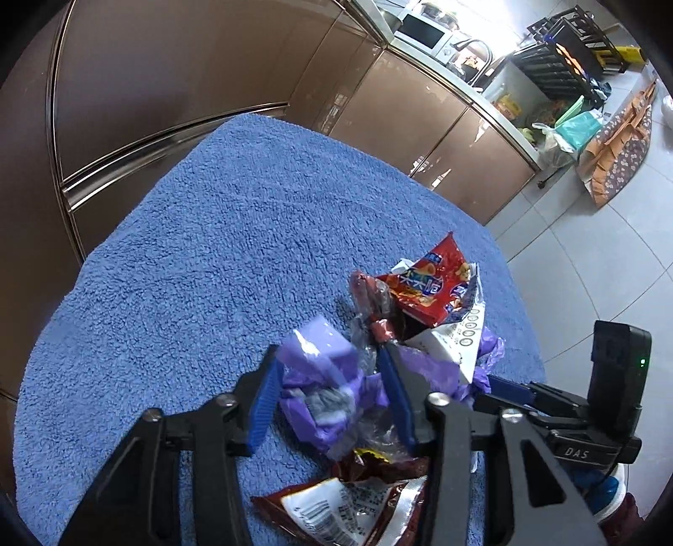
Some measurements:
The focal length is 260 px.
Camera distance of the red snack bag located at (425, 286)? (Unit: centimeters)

17.1

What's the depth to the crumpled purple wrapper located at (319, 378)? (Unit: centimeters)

11.1

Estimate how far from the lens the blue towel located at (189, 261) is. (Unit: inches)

5.3

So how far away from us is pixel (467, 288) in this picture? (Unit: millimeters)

165

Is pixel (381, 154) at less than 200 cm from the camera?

yes

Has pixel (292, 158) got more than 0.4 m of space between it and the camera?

no

